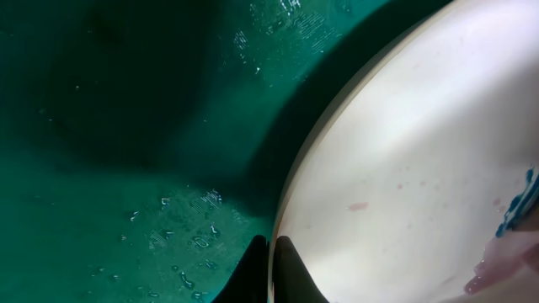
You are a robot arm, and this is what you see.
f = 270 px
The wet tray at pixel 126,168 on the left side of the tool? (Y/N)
Y
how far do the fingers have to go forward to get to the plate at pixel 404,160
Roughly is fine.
about 0.02m
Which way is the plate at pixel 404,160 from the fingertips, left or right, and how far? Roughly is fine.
right by 0.05m
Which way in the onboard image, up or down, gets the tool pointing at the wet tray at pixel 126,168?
up
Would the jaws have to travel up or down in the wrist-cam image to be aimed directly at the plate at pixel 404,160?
up
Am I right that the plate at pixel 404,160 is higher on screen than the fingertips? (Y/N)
Y
